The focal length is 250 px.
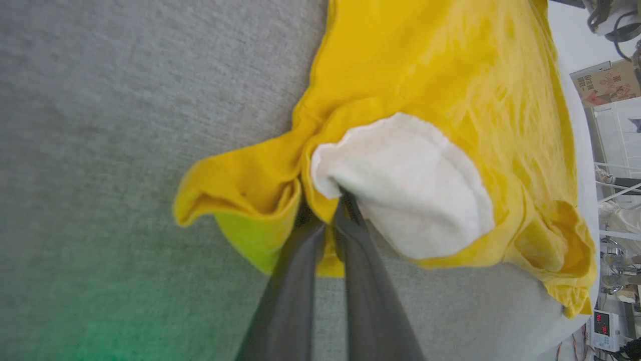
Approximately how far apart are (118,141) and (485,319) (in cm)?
24.0

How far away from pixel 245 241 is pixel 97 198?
4.1 centimetres

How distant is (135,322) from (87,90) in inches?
2.58

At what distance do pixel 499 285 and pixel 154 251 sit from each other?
0.229 meters

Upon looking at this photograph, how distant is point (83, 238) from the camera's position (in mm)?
61

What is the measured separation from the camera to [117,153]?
64 mm

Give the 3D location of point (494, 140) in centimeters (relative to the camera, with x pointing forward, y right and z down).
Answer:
(16.5, 12.0, -2.2)

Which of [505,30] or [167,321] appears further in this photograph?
[505,30]

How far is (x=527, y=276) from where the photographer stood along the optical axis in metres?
0.214

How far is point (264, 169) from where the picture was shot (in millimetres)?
80

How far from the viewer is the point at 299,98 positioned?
0.319ft

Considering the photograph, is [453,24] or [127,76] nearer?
[127,76]

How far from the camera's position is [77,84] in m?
0.060

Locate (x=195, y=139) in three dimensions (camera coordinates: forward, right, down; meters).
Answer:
(0.074, -0.038, -0.010)

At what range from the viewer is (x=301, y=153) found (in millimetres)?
86

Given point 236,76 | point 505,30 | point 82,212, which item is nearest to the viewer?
point 82,212

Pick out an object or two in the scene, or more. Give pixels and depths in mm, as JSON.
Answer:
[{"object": "sleeve", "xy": [241, 201], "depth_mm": 74}]

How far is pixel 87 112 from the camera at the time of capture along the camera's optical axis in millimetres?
61
